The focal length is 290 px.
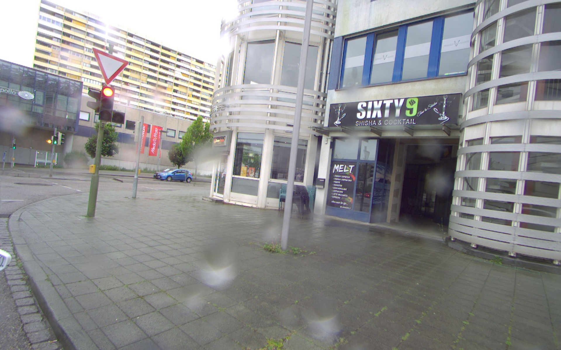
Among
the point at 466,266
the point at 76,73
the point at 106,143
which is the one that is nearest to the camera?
the point at 466,266

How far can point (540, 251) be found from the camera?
19.3 ft

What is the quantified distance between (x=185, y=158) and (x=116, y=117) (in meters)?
49.1

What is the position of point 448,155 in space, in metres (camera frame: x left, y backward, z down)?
(-8.01, -13.89, -1.29)

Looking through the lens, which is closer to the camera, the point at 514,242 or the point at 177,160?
the point at 514,242

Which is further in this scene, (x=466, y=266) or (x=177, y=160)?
(x=177, y=160)

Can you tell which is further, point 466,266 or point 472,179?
point 472,179

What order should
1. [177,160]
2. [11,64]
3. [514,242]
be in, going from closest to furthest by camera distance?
1. [514,242]
2. [11,64]
3. [177,160]

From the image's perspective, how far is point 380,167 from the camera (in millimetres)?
10837

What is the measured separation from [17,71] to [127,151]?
1852 centimetres

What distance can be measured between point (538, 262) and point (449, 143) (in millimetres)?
5623

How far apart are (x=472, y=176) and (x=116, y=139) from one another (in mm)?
50352

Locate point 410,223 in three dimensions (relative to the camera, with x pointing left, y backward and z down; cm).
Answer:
(-560, -1252, 171)

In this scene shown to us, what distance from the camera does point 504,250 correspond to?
6244 millimetres

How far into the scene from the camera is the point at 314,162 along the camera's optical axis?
41.3ft

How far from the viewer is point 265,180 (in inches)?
490

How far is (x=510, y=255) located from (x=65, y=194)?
14403 mm

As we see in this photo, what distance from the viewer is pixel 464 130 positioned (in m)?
7.63

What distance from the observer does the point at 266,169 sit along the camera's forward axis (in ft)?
40.8

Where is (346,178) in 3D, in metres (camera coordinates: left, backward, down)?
(-2.54, -11.30, -0.14)

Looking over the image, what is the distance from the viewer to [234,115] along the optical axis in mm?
13215

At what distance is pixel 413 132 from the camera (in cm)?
942

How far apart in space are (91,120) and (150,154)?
11264 mm
